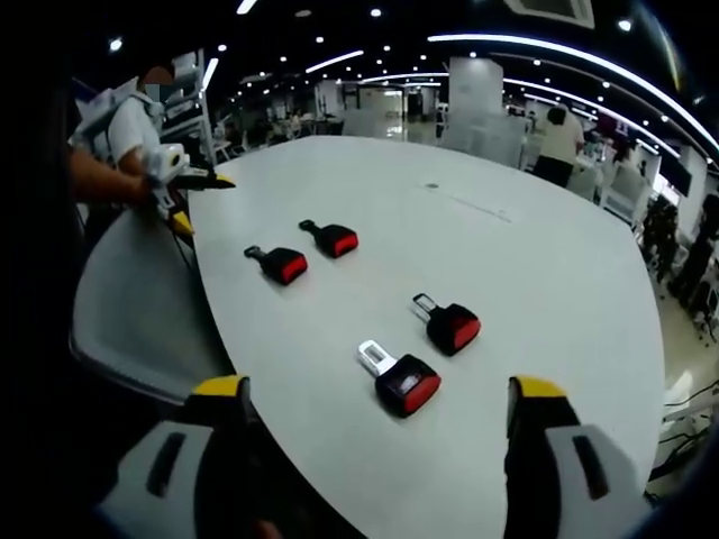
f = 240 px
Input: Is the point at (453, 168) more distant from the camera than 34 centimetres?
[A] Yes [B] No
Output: A
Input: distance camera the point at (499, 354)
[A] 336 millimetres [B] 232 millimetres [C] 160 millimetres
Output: B
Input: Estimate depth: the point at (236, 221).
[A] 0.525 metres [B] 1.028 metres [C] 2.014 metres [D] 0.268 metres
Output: A
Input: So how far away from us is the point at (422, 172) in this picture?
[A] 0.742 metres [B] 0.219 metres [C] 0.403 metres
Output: A
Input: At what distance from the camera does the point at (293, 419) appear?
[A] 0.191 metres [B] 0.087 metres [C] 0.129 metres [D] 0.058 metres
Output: A
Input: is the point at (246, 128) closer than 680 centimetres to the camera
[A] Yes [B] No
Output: A
